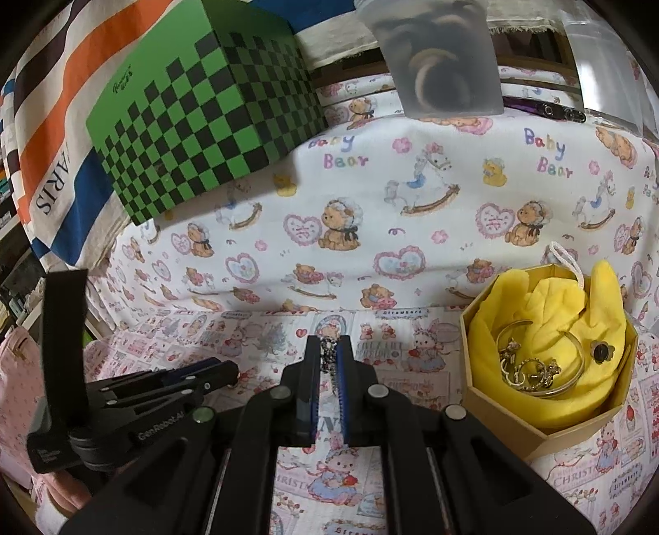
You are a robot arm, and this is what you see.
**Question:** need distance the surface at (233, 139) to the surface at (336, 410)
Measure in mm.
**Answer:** 178 mm

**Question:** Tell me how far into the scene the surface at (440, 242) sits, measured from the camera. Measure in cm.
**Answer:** 15.5 cm

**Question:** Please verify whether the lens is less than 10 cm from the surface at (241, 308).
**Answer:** no

